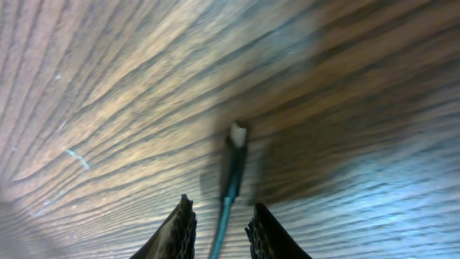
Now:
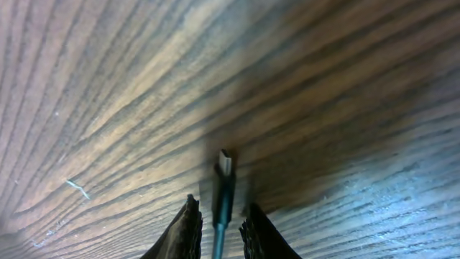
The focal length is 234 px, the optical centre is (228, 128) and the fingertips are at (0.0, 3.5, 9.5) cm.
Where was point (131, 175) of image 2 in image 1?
[135, 146]
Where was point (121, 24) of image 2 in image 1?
out of view
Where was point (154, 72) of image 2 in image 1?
[166, 33]
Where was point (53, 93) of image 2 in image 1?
[55, 53]
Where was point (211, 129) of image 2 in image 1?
[225, 98]
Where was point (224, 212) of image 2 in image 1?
[232, 187]
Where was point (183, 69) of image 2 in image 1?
[200, 30]
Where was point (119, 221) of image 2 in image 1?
[120, 194]
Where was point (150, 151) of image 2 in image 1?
[157, 120]
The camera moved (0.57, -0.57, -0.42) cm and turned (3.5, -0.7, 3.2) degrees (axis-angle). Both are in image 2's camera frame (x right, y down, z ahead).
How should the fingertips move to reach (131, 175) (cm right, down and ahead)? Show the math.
Match in image 1: (135, 146)
Lens distortion: small
With the camera's turn undone = (135, 146) rotated by (-3.5, 0.7, -3.2) degrees = (139, 165)
Disparity in y = 165 - 175 = -10 px
Pixels from centre = 165 - 128 = 37 px
Depth = (focal length × move down - pixels from centre × move ahead) / disparity = (234 × (-0.57) - 37 × (-0.42)) / (-10) = (-133.38 - (-15.54)) / (-10) = -117.84 / (-10) = 11.8 cm
Right of the camera = (x - centre x) × depth / focal length = (131 - 228) × 11.8 / 234 = -4.9 cm
Down from the camera = (y - centre y) × depth / focal length = (175 - 128) × 11.8 / 234 = 2.4 cm
Offset = (right, down, depth) - fingertips = (-4.9, 2.4, 11.8) - (0.0, 3.5, 9.5) = (-4.9, -1.1, 2.3) cm
Would the fingertips close on that exact spot? no
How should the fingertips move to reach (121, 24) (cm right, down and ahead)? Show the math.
Match in image 1: out of view, so can't triangulate
Estimated depth ≈ 8.1 cm
Right of the camera = (x - centre x) × depth / focal length = (121 - 228) × 8.1 / 234 = -3.7 cm
Down from the camera = (y - centre y) × depth / focal length = (24 - 128) × 8.1 / 234 = -3.6 cm
Offset = (right, down, depth) - fingertips = (-3.7, -3.6, 8.1) - (0.0, 3.5, 9.5) = (-3.7, -7.1, -1.4) cm
Would the fingertips close on that exact spot? no
